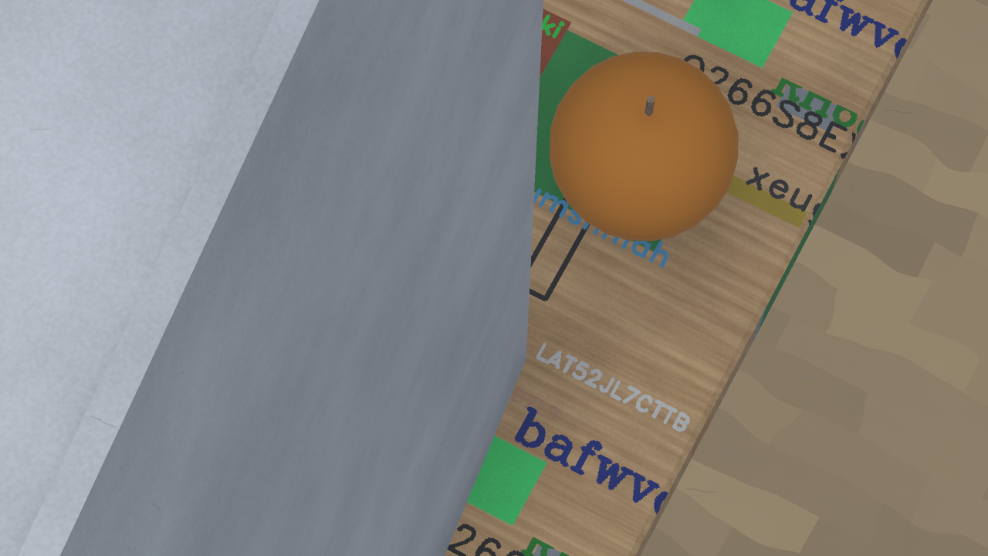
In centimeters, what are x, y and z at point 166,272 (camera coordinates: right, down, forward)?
(-4.6, -0.1, 35.7)

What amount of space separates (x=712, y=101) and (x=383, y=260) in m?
0.330

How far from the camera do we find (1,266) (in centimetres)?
35.8

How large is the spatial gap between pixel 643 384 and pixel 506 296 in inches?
4.93

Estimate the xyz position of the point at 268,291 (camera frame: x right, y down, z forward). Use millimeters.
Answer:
(-36, 2, 412)

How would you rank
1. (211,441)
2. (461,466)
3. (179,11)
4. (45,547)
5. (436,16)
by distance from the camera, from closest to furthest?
(45,547) < (179,11) < (211,441) < (436,16) < (461,466)

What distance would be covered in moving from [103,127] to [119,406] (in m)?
0.042

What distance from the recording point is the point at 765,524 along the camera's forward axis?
4.897 ft

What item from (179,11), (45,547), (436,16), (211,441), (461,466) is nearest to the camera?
(45,547)

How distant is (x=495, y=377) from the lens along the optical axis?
2.539ft

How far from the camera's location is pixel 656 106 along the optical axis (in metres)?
0.809

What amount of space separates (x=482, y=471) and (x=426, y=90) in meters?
0.359

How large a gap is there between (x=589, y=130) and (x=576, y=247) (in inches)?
2.20

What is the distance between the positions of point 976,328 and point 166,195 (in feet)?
4.000

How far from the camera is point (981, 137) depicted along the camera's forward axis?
1.574m

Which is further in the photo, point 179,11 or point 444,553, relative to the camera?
point 444,553

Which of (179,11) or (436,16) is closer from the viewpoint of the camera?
(179,11)

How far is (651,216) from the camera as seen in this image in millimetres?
815

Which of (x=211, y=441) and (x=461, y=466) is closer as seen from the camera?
(x=211, y=441)

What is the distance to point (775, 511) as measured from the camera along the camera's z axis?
1.495 metres

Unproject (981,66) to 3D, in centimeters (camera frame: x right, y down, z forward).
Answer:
(30.3, -13.1, 159.0)

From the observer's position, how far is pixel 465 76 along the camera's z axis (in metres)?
0.520

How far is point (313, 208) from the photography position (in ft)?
1.384
